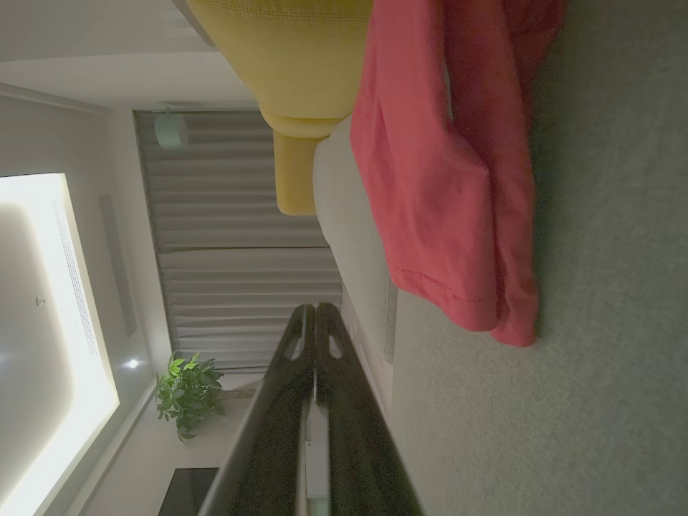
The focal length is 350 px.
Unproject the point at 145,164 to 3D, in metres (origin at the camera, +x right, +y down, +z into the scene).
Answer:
(-2.054, -0.975, 3.561)

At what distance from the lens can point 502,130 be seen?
159 millimetres

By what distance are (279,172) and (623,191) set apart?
2902 mm

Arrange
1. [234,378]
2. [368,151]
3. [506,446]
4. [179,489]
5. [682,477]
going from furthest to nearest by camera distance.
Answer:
[234,378], [179,489], [368,151], [506,446], [682,477]

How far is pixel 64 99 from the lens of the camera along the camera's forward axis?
2.65m

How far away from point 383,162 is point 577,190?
119mm

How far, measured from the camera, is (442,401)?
284 mm

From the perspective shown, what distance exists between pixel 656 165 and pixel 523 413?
130 millimetres

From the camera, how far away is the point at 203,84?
2.36m

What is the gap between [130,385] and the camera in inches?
135.68

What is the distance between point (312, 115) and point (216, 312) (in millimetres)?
3206

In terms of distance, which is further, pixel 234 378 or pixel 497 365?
pixel 234 378

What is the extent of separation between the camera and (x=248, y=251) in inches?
154.67

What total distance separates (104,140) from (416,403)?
13.192 feet

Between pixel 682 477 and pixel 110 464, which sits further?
pixel 110 464

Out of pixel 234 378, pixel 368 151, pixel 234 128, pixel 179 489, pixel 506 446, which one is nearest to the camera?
pixel 506 446

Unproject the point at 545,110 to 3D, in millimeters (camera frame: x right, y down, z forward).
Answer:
(95, -70, 180)

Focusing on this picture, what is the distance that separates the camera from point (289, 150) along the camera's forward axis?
9.176 ft

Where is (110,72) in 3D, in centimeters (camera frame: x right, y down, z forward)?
(-129.6, -103.6, 189.9)

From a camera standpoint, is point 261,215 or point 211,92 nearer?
point 211,92

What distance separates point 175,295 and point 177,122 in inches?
74.09

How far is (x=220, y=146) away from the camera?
3.62m

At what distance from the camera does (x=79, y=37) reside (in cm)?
152.6
